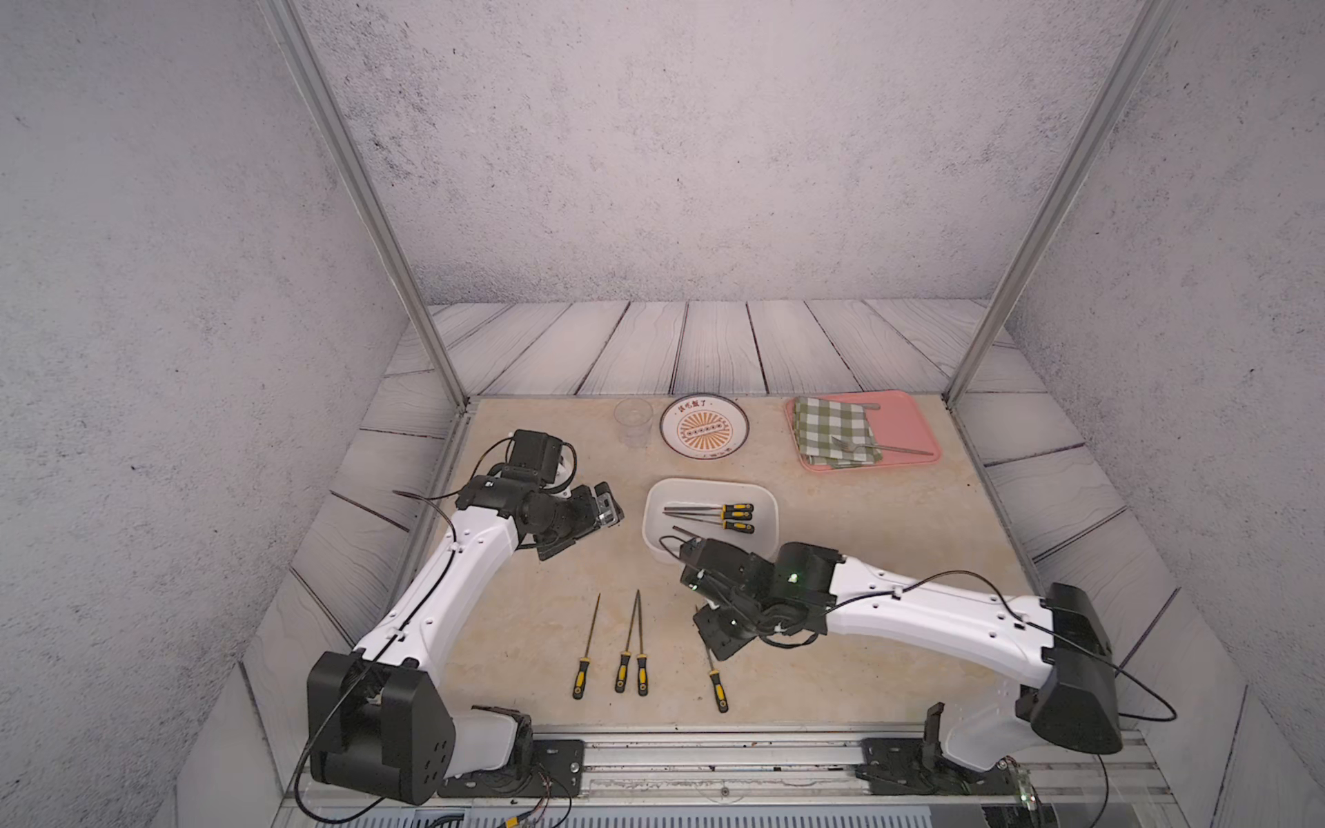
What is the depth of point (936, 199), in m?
0.923
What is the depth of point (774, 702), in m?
0.814
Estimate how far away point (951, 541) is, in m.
0.992
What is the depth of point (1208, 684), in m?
0.670
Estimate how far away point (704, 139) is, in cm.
85.3
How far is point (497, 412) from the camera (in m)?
1.227
